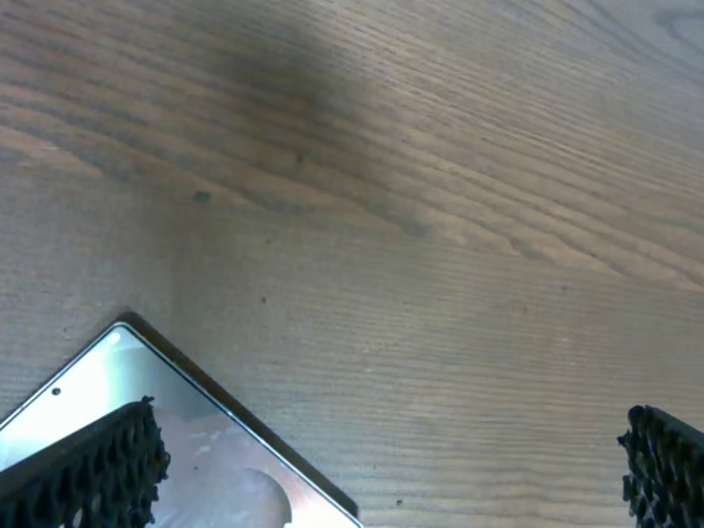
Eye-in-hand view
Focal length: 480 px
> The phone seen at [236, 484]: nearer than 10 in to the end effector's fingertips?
yep
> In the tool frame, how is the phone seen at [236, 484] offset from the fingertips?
left 3.3 in, down 5.1 in, forward 3.6 in
